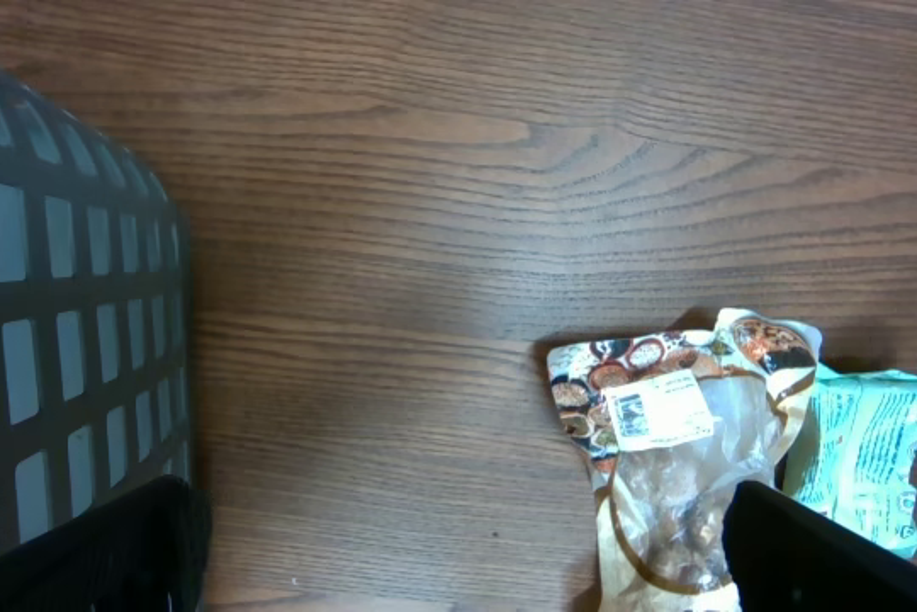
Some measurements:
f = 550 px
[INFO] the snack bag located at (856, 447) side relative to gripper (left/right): right
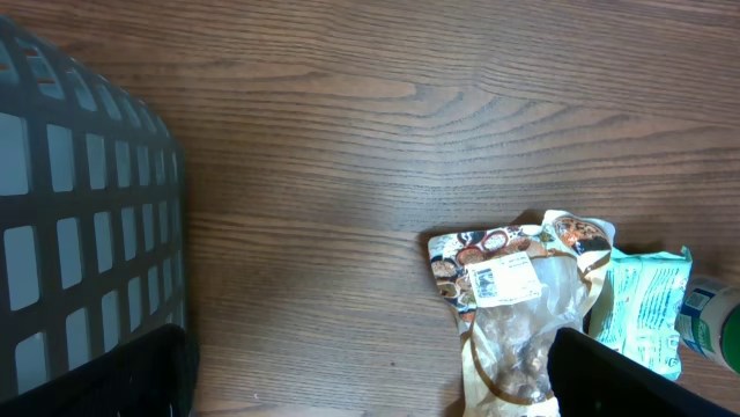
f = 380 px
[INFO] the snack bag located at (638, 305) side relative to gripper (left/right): right
